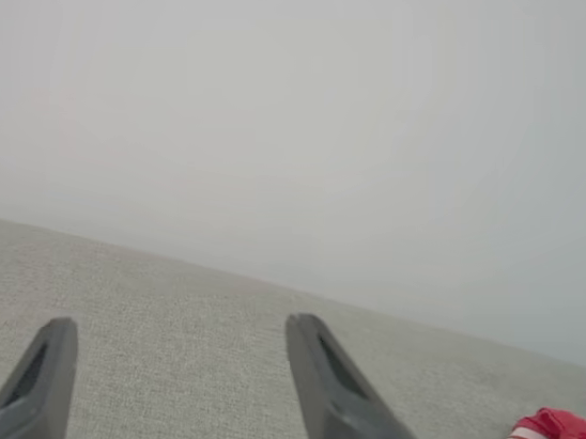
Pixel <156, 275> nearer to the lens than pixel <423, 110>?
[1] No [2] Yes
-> 2
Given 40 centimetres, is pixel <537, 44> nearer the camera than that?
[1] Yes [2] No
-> 2
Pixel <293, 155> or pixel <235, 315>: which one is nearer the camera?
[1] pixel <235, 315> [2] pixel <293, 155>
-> 1
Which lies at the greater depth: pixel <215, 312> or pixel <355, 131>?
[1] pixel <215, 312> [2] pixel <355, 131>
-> 2
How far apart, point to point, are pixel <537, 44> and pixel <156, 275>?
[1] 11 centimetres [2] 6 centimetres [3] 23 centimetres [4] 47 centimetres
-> 4
